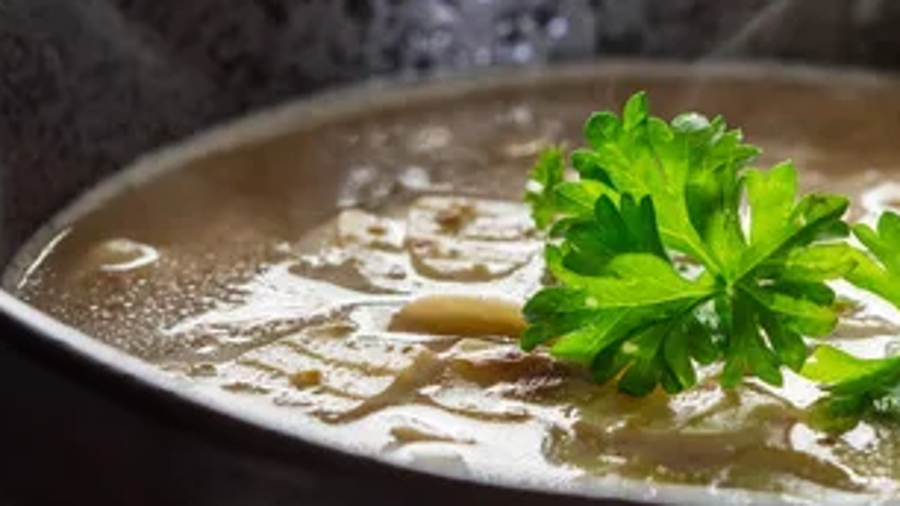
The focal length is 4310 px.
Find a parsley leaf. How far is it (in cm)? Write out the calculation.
Pixel: (680, 257)
Edge pixels: (533, 216), (830, 289)
Span in the image = sqrt((830 - 533)**2 + (289 - 216)**2) = 306 px
Physical span ~ 2.7 cm
Depth = focal length * physical span / span in the image = 4310 * 2.7 / 306 = 38.0 cm
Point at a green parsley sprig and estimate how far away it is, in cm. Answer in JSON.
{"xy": [775, 301], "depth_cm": 37.8}
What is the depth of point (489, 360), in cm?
38.5
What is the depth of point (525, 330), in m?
0.39
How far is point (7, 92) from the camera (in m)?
0.41
